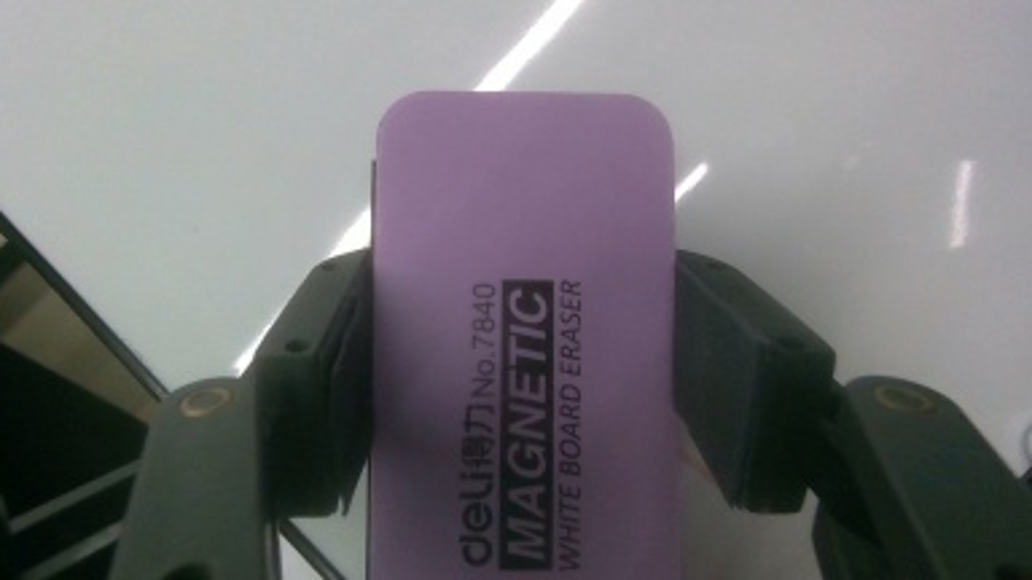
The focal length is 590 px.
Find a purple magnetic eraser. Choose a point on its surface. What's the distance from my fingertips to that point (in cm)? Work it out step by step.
Where the fingertips would meet: pixel (512, 296), depth ≈ 11.4 cm
Purple magnetic eraser: pixel (522, 449), depth ≈ 9.4 cm
Ahead = object depth - fingertip depth = 9.4 - 11.4 = -2.0 cm
Right of the fingertips ≈ 0.0 cm
Down from the fingertips ≈ 2.4 cm
Straight-line distance = sqrt(ahead^2 + right^2 + down^2) = sqrt((-2.0)^2 + 0.0^2 + 2.4^2) = 3.1 cm
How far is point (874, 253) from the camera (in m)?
0.12
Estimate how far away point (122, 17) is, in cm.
13.3
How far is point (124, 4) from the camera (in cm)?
13.3
